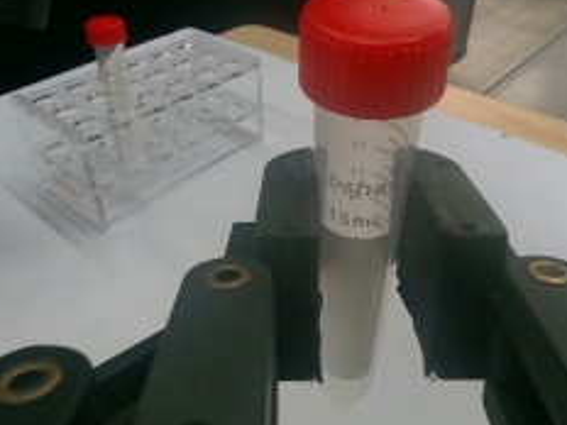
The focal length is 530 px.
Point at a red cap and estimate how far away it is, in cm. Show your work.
Position in the image: (375, 28)
Endpoints: (301, 51), (448, 51)
Apparent size = 448 - 301 = 147 px
Real size ≈ 1.9 cm
Distance = focal length · real size / apparent size = 530 · 1.9 / 147 = 6.9 cm
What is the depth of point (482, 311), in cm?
8.0
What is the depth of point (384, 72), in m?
0.065
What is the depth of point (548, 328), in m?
0.062
